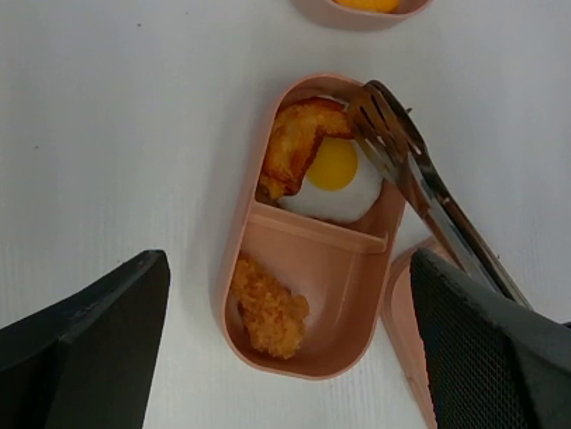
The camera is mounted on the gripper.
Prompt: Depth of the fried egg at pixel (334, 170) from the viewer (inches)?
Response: around 14.6 inches

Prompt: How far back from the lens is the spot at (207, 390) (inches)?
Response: around 14.6 inches

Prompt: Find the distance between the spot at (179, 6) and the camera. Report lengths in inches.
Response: around 14.0 inches

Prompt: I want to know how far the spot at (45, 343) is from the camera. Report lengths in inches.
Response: around 3.4 inches

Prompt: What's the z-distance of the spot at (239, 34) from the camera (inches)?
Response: around 14.5 inches

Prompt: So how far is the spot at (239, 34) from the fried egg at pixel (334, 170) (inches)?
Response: around 4.4 inches

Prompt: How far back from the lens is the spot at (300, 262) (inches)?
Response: around 14.9 inches

